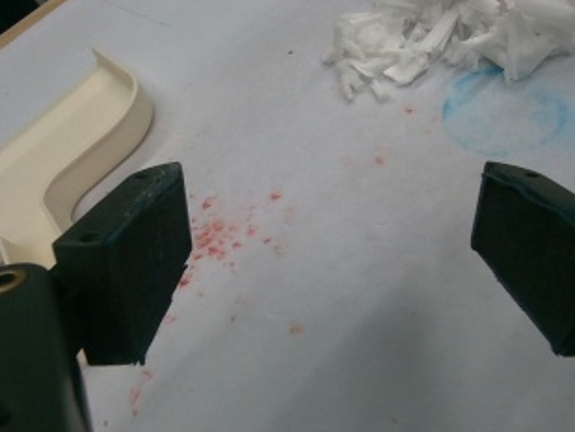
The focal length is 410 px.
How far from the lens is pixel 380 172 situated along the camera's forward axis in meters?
0.161

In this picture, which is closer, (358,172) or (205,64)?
(358,172)

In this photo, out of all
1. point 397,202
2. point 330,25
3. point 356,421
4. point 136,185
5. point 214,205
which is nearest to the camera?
point 136,185

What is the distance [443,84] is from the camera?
0.571 ft

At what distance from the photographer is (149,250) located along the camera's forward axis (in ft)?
0.286

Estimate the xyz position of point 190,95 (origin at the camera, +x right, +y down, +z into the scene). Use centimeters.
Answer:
(-5.4, -6.8, 23.2)

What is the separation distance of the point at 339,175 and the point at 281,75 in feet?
0.259

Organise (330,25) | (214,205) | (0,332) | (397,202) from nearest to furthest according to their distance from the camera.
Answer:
(0,332) → (397,202) → (214,205) → (330,25)

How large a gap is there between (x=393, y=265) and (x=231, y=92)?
136 mm

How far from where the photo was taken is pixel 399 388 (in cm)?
11.8

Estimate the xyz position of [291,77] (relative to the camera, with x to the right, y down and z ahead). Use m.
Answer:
(0.002, -0.073, 0.211)

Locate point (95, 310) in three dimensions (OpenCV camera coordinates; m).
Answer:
(-0.035, 0.017, 0.076)

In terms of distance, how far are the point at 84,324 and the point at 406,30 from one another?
0.195 meters

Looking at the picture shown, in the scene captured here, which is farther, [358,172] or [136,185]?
[358,172]

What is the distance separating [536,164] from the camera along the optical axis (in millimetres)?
141

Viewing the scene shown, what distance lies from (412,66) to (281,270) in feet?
0.373

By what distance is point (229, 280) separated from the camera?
0.518ft

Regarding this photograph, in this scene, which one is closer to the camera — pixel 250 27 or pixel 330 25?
pixel 330 25

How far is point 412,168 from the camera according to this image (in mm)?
157

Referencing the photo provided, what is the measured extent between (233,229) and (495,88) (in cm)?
12.5

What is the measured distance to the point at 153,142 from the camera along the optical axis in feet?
0.722

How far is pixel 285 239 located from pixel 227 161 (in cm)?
5.6

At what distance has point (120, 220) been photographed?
0.259ft
